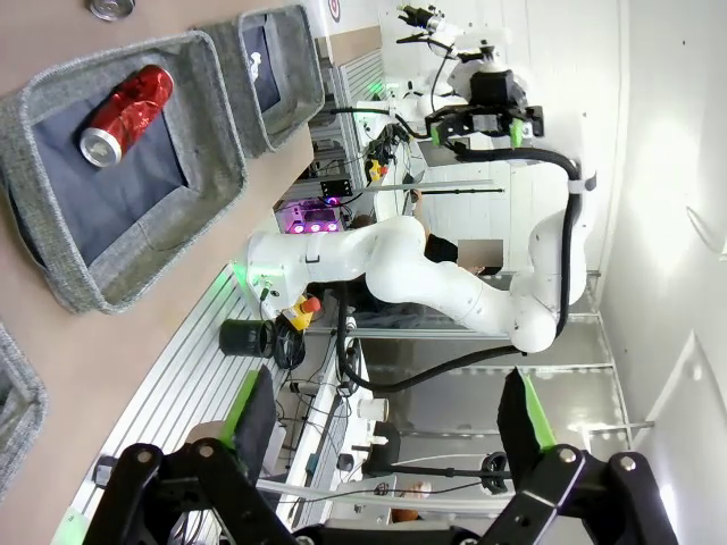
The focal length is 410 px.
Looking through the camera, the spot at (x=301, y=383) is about 45in away.
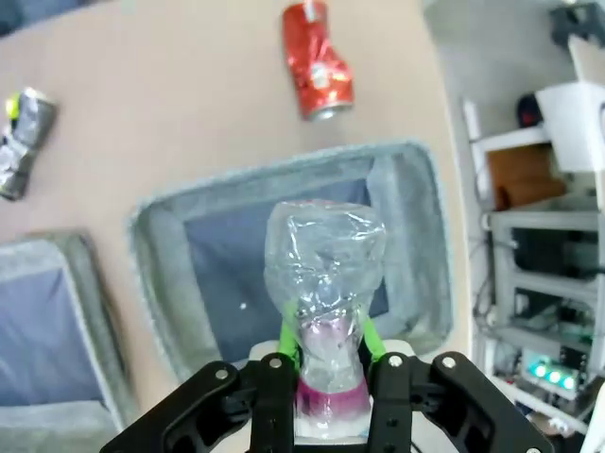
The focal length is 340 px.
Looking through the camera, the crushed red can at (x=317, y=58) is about 13in away.
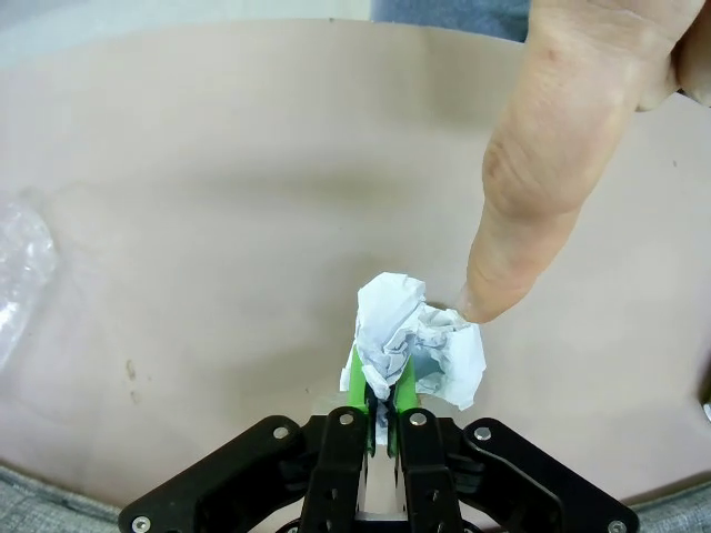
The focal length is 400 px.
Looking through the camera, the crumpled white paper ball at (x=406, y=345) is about 6in away.
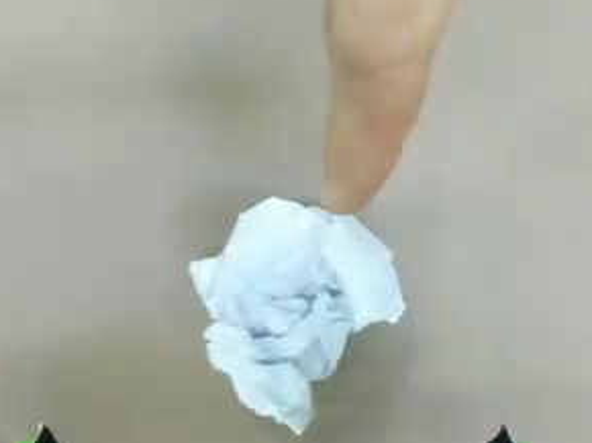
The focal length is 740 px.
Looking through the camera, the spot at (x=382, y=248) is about 8in away.
